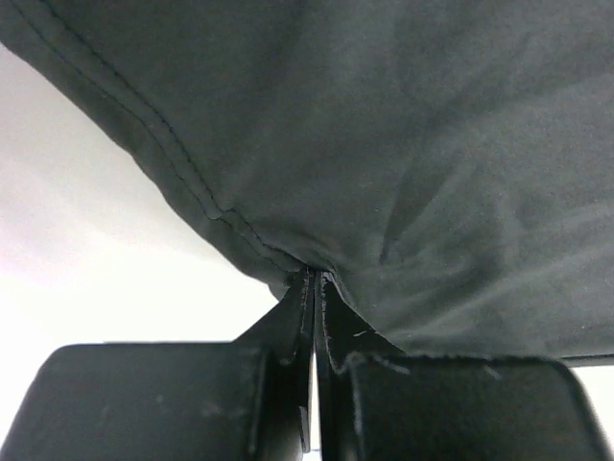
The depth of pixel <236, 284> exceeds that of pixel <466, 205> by 6 cm.
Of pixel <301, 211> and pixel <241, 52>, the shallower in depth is pixel <241, 52>.
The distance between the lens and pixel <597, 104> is 9 cm.
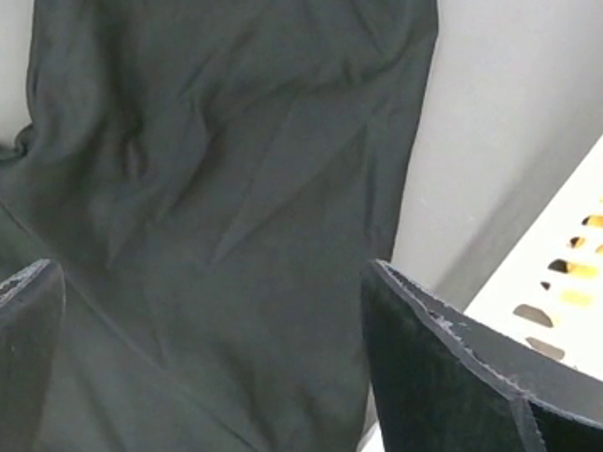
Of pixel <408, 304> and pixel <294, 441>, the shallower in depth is pixel <408, 304>.
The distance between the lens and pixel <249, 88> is 25 cm.
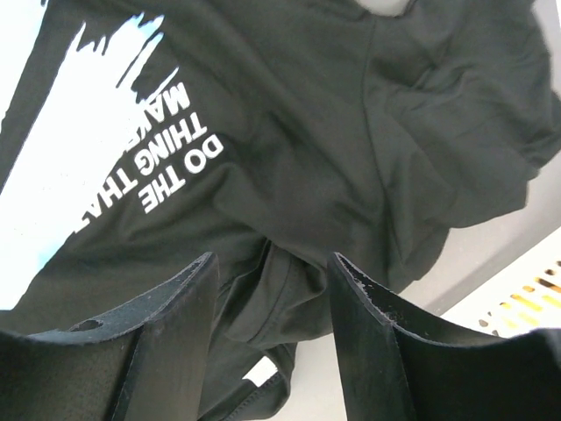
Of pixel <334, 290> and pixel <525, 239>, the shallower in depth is pixel <334, 290>.
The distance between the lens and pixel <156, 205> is 19 cm.
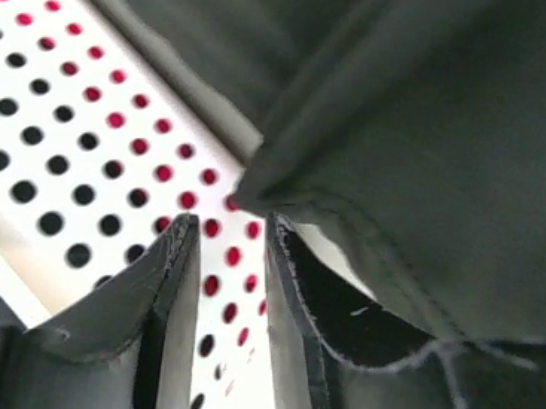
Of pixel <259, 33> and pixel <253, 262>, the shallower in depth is pixel <259, 33>.
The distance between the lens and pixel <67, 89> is 17 cm.
